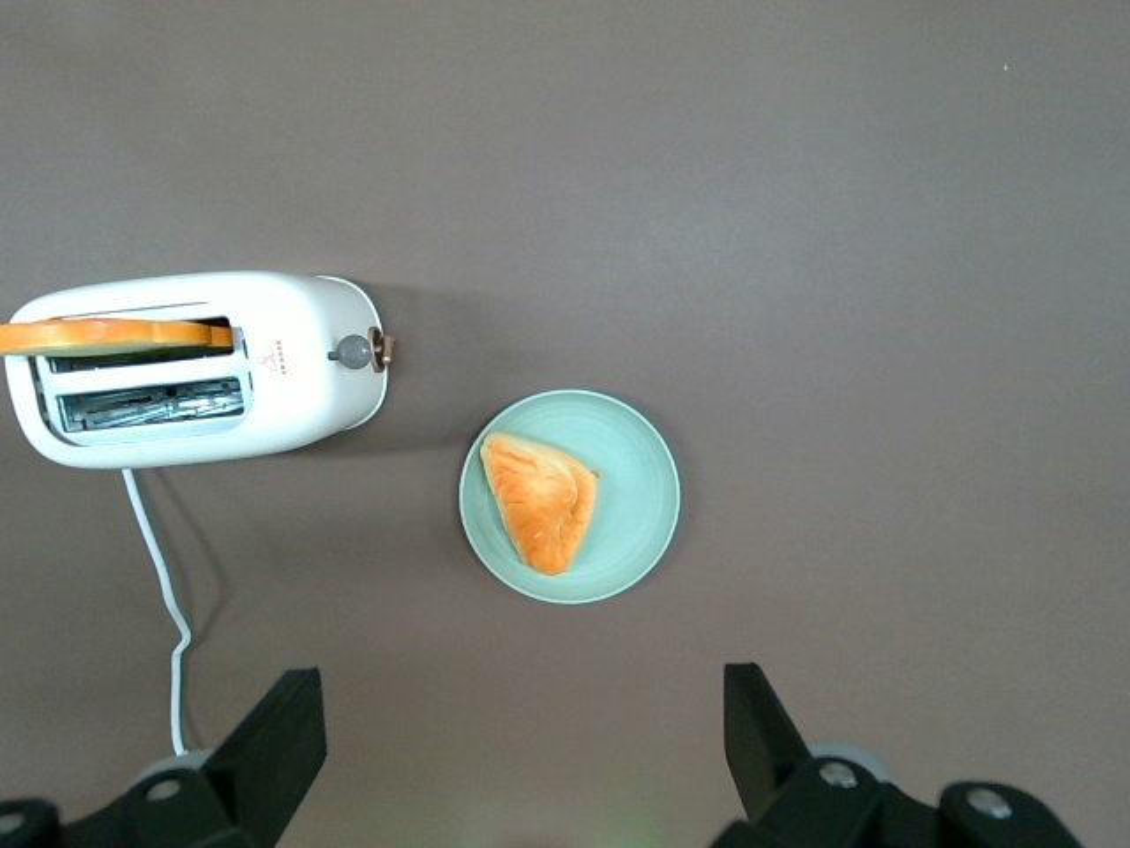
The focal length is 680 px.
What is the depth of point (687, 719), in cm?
67.5
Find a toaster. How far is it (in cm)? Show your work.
Position in the image: (301, 375)
Endpoints: (191, 274), (208, 462)
Size in the image = √((208 − 191)² + (462 − 274)²) = 189 px
Actual size ≈ 13.0 cm
Distance = focal length × actual size ÷ size in the image = 680 × 13.0 ÷ 189 = 46.8 cm
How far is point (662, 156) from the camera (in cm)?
59.5
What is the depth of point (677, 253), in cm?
60.7
